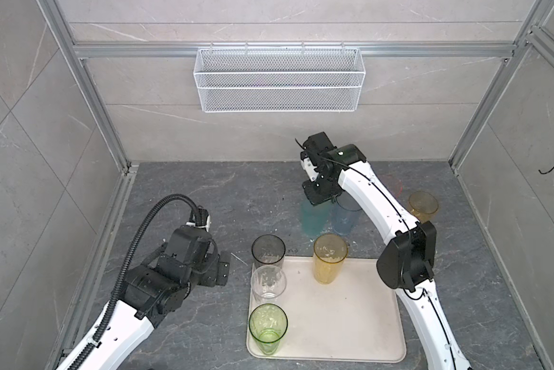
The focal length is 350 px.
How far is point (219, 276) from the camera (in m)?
0.70
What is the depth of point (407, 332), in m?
0.86
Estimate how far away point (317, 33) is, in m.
0.93
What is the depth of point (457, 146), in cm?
122.5
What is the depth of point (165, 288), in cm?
50.0
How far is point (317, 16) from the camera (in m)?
0.88
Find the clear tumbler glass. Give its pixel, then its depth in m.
(269, 281), 0.870 m
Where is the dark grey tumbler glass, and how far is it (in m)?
(266, 250), 0.858 m
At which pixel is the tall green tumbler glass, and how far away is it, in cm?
(268, 328), 84.6 cm
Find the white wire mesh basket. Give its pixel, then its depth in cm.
(270, 87), 95.8 cm
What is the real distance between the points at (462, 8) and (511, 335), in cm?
82.6
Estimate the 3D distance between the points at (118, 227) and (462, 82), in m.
1.13
